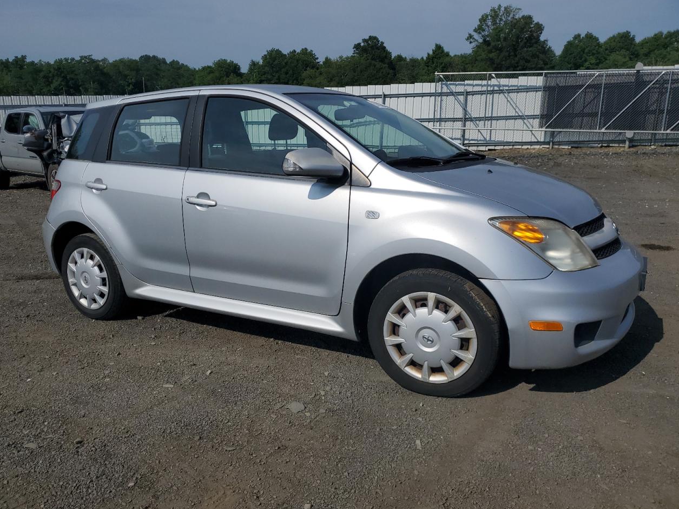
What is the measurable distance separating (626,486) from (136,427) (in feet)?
8.20

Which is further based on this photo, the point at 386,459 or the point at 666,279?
the point at 666,279

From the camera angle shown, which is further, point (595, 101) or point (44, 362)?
point (595, 101)

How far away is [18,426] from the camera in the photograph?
137 inches

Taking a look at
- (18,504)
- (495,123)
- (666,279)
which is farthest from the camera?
(495,123)

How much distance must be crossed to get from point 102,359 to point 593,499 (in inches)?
129

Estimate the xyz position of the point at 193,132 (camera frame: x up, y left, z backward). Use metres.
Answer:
(0.87, 1.04, -4.42)

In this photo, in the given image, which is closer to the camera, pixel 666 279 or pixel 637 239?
pixel 666 279

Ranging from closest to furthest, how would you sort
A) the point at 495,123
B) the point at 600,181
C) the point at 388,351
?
the point at 388,351 < the point at 600,181 < the point at 495,123

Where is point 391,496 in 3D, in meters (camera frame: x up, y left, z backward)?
(-1.09, -0.23, -2.78)

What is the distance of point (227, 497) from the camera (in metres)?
2.80

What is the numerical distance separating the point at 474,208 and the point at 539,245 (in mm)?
402

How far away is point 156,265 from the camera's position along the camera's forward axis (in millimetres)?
4598

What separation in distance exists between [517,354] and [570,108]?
1761cm

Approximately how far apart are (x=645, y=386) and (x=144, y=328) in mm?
3658

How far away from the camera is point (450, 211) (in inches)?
137

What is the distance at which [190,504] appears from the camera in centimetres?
275

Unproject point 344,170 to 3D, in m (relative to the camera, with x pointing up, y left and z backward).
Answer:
(0.51, -0.03, -3.74)

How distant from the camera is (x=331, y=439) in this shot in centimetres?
327

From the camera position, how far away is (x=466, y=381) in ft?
11.6

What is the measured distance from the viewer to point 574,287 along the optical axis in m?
3.31

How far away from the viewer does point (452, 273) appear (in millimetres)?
3492

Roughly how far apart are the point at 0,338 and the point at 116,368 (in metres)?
1.28
